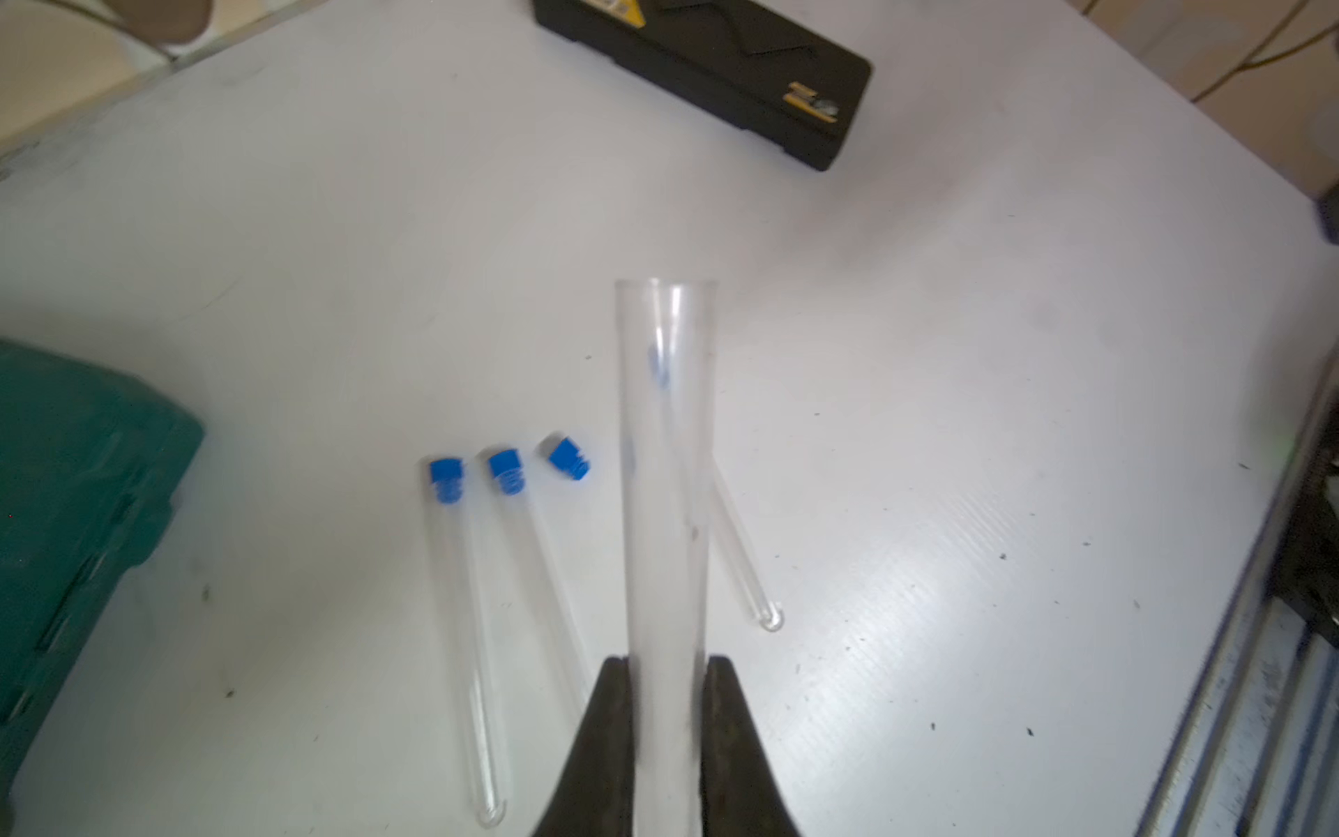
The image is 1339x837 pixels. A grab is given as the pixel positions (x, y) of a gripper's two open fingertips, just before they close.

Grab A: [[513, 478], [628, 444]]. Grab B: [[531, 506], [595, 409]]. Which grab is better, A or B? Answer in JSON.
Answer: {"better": "B", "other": "blocked"}

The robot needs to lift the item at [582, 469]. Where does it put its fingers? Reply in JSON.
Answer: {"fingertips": [[556, 486], [581, 433]]}

